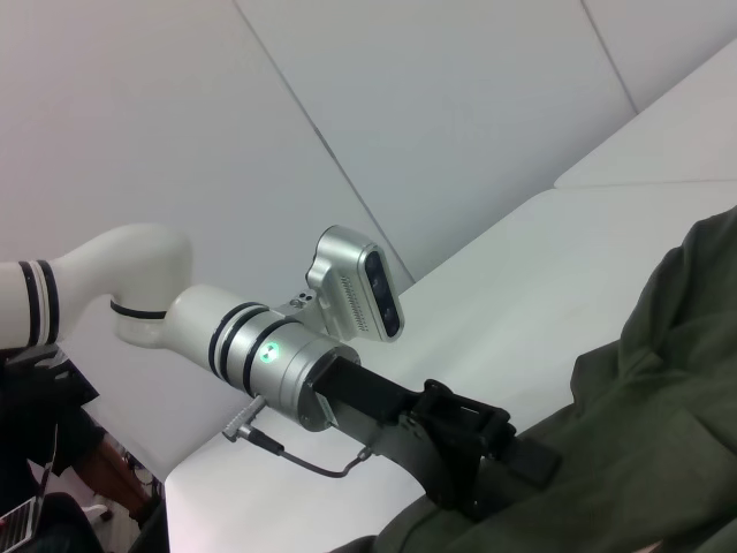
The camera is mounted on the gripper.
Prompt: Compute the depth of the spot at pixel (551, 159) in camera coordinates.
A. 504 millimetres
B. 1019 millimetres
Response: B. 1019 millimetres

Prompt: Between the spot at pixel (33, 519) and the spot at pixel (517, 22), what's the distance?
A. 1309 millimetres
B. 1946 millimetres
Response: B. 1946 millimetres

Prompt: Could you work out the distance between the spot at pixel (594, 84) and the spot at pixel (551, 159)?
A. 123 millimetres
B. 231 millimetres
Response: A. 123 millimetres

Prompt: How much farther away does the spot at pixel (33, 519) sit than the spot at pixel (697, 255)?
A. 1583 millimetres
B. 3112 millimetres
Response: A. 1583 millimetres

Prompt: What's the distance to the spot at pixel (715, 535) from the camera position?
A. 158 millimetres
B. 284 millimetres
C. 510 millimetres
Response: B. 284 millimetres

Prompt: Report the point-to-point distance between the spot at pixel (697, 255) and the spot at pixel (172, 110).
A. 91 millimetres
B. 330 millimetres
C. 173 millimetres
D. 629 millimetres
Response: D. 629 millimetres

